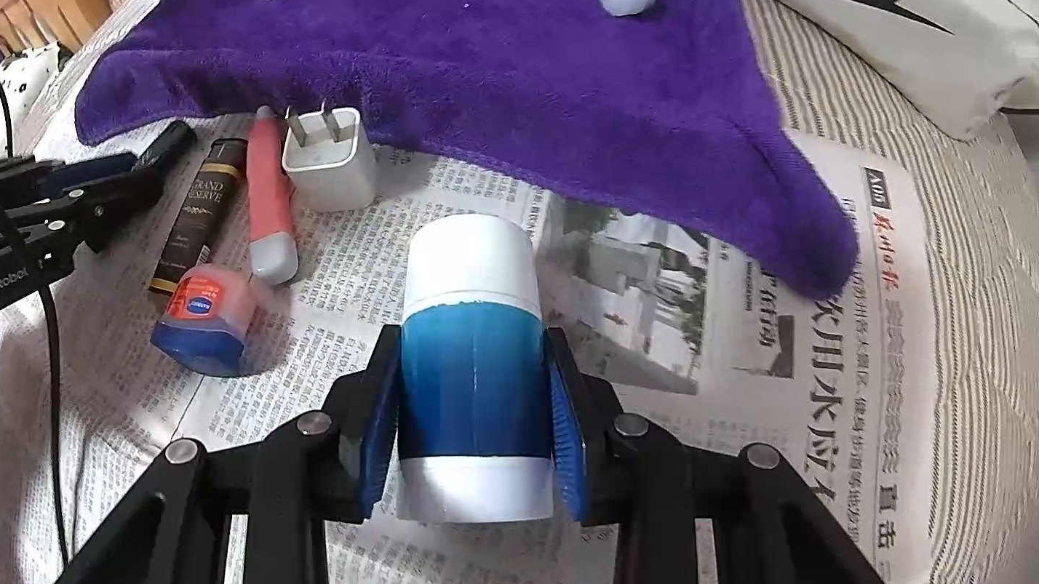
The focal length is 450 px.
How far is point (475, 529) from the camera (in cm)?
10.1
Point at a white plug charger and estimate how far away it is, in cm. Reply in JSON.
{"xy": [327, 156], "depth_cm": 14.1}
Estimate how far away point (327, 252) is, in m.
0.154
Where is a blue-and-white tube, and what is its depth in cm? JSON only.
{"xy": [473, 412], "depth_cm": 8.8}
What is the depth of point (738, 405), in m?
0.113
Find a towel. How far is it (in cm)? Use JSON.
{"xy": [465, 31], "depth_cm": 20.4}
